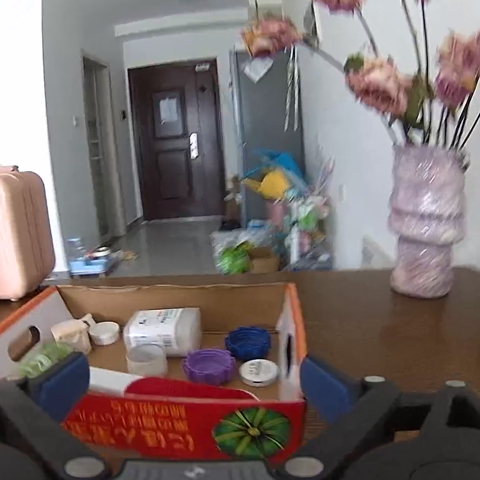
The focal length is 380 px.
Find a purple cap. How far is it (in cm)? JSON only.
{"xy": [204, 366], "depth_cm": 37.1}
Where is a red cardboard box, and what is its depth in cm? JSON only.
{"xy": [160, 427], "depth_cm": 26.3}
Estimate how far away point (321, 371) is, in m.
0.114
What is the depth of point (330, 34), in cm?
153.3
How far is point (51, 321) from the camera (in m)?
0.463
